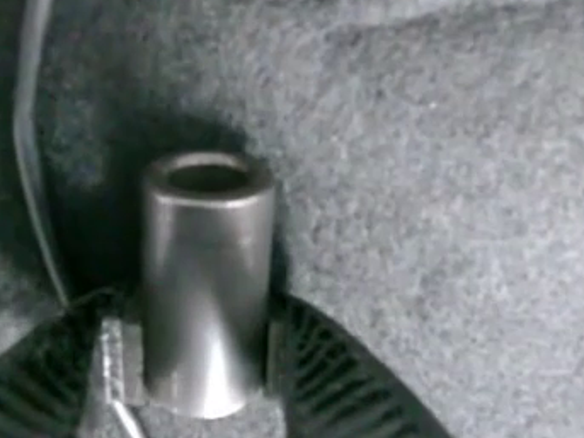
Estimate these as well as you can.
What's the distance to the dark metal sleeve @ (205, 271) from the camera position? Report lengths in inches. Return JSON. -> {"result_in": 4.7}
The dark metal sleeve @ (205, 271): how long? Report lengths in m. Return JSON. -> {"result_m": 0.044}
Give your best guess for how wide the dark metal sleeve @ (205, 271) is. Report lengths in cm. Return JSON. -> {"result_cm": 2.1}
